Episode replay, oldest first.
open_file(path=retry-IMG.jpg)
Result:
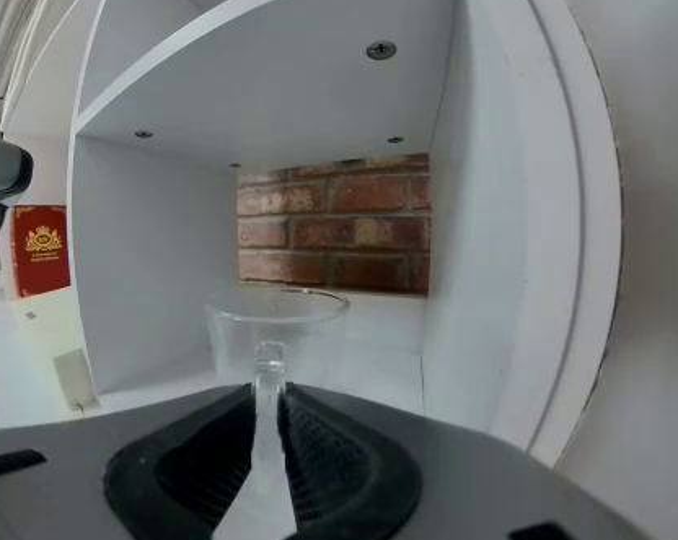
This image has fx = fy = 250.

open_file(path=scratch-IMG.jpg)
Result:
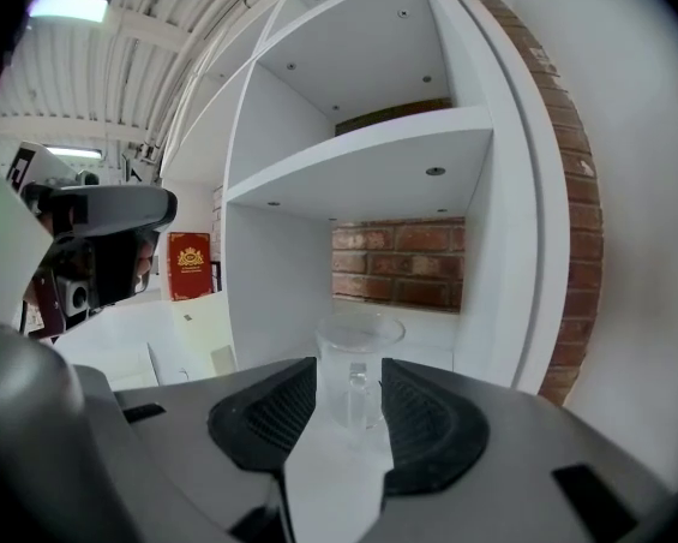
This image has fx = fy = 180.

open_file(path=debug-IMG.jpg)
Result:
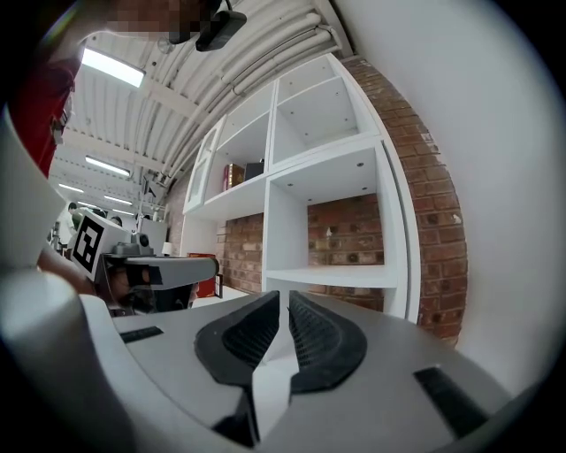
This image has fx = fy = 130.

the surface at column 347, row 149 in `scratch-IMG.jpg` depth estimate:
10.2 cm
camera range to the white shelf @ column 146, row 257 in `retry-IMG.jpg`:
18.9 cm
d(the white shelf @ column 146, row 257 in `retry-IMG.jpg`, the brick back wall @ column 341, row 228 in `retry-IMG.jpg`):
28.3 cm
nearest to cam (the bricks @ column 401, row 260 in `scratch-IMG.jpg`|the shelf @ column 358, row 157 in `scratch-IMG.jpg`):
the shelf
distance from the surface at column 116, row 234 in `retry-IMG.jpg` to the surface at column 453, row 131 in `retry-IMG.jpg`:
26.7 cm
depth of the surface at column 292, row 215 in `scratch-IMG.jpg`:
28.3 cm
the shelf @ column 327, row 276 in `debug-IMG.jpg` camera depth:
22.2 cm
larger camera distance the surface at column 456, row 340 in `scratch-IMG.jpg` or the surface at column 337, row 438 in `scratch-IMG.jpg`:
the surface at column 456, row 340 in `scratch-IMG.jpg`
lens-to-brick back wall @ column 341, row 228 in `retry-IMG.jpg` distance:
39.2 cm
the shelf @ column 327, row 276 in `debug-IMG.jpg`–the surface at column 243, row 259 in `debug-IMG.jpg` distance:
70.0 cm
